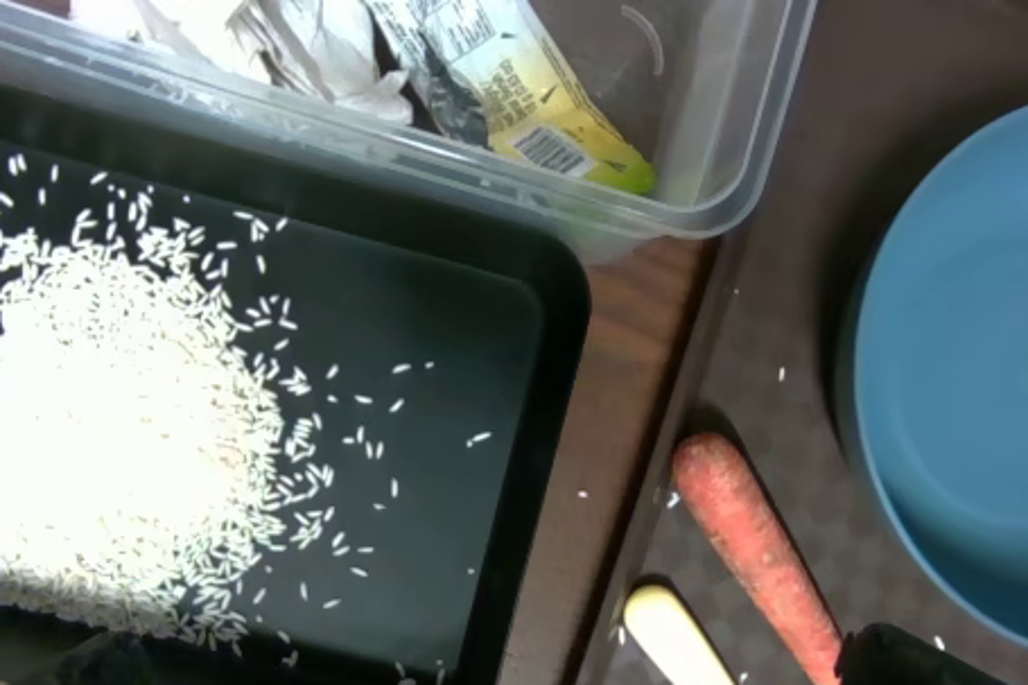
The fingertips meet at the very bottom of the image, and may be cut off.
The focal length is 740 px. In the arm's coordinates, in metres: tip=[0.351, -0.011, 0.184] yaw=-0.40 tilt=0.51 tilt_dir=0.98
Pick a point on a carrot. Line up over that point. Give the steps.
Carrot: pixel (719, 487)
Going straight down, the gripper lands at: (437, 514)
Offset right in the image ≈ 0.103 m
Offset up in the image ≈ 0.013 m
Image right, in the arm's axes = (cos(yaw), sin(yaw)) = (cos(-0.40), sin(-0.40)) = (0.921, -0.389)
Image up, in the arm's axes = (-sin(yaw), cos(yaw)) = (0.389, 0.921)
Move = offset right × image right + offset up × image up = 0.103 × (0.921, -0.389) + 0.013 × (0.389, 0.921) = (0.100, -0.028) m
Goal = tip + move = (0.351, -0.011) + (0.100, -0.028) = (0.451, -0.039) m
Distance to move = √(0.100² + (-0.028)²) = 0.104 m
Lined up before the move (within 0.02 m)? 0.104 ≥ 0.02, so no
